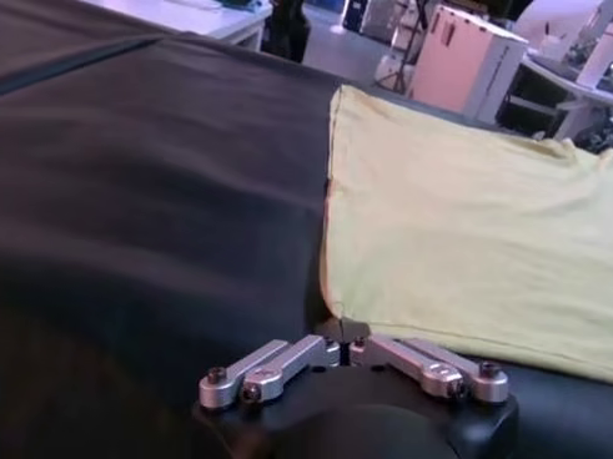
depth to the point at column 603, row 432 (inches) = 8.5
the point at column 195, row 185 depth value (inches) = 12.6
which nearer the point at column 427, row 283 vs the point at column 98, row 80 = point at column 427, row 283
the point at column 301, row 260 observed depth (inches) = 11.0
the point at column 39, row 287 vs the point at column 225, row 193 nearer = point at column 39, row 287
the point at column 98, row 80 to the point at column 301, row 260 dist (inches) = 12.5
